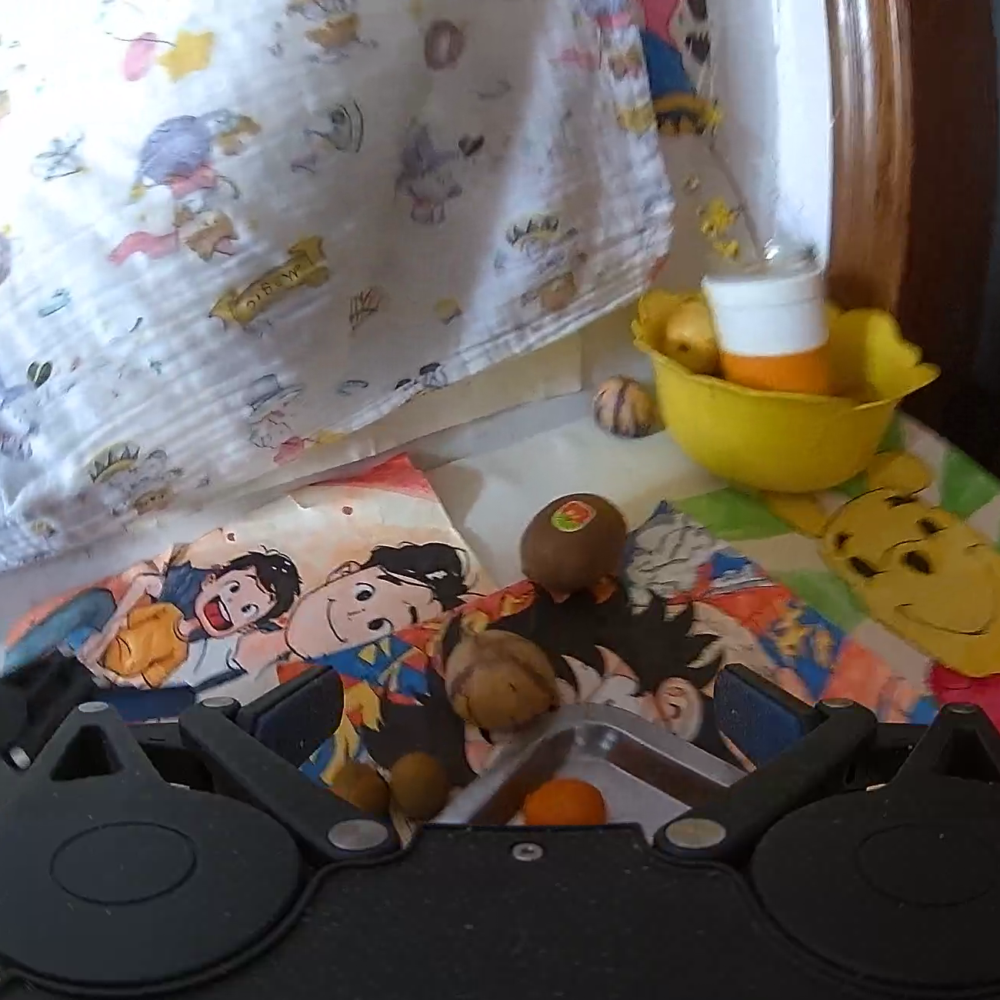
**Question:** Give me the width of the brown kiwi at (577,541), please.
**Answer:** 5.8 cm.

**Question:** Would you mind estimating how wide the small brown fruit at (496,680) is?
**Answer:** 4.9 cm.

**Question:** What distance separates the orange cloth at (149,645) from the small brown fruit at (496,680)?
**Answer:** 24.7 cm.

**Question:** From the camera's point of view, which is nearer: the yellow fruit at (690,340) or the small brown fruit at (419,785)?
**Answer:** The small brown fruit.

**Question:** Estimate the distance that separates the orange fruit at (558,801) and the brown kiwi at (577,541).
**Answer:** 14.0 cm.

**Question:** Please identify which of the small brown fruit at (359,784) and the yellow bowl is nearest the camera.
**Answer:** The small brown fruit.

